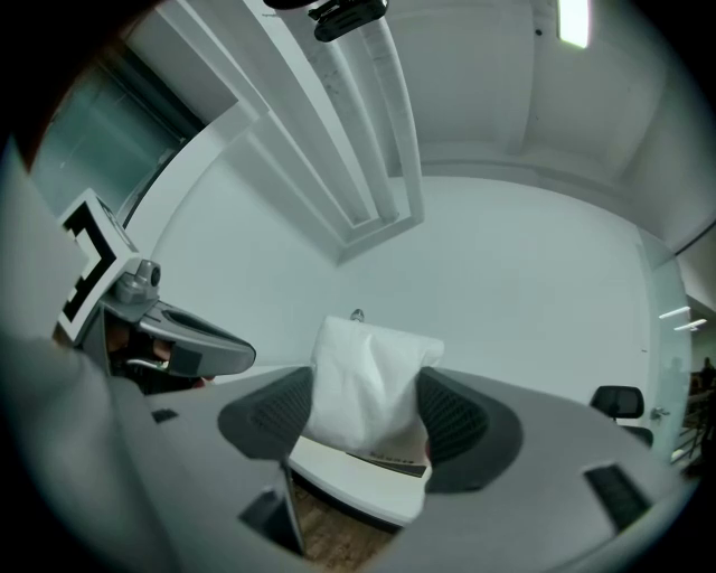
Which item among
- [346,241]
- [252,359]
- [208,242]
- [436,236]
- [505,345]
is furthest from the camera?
[346,241]

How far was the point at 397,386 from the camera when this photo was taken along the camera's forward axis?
8.6 cm

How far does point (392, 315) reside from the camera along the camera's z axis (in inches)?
36.53

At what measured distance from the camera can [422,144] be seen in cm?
164.2

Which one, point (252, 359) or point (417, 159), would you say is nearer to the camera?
point (252, 359)

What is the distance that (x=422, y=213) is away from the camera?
1.012 metres

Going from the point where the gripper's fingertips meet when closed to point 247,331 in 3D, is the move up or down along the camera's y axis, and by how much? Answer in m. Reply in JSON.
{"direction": "down", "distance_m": 0.161}

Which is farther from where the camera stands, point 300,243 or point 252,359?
point 300,243

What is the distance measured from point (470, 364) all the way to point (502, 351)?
17.6 centimetres

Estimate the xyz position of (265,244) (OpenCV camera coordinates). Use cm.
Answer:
(-43.2, -18.1, 70.1)

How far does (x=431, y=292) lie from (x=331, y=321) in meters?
0.881

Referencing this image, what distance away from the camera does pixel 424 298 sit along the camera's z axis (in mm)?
894

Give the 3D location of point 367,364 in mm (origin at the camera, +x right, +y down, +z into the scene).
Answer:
(4, 48, 96)

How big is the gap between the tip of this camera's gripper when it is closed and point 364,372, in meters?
0.016

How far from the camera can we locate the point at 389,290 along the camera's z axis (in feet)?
3.242

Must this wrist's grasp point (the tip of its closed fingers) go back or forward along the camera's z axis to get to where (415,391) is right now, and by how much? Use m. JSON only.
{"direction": "back", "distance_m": 0.022}

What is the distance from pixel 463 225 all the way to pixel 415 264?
42.5 centimetres

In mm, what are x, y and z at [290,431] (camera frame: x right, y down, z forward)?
(-36, 75, 66)

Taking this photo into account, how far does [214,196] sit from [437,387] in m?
0.784

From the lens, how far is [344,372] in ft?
0.312

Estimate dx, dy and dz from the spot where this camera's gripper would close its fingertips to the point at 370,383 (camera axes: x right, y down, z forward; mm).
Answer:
(13, 4, -17)

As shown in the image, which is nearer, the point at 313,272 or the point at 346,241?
the point at 313,272

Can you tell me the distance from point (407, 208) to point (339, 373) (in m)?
1.297

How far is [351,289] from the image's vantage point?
1.088 m

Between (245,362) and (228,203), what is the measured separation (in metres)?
0.680

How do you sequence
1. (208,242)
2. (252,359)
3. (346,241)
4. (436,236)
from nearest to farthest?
(252,359) → (208,242) → (436,236) → (346,241)

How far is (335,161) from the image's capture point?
856 mm
